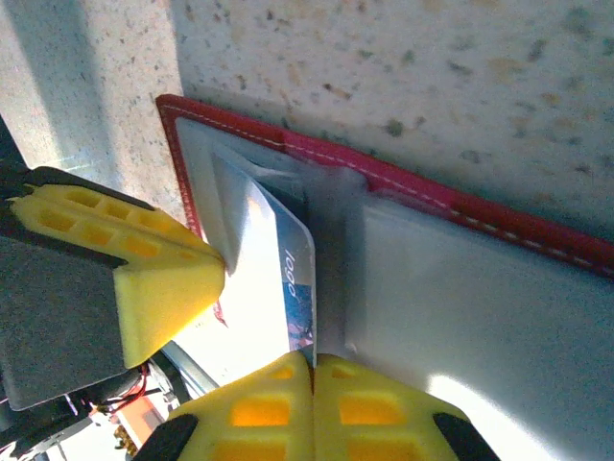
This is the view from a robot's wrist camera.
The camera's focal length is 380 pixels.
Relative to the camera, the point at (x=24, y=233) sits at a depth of 3.7 inches.
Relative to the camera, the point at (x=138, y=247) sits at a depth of 4.6 inches.
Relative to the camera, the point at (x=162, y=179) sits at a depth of 6.4 inches.
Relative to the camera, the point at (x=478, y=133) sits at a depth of 2.3 inches.
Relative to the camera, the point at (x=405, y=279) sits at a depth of 2.9 inches.
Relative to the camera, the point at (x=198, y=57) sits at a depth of 4.1 inches.
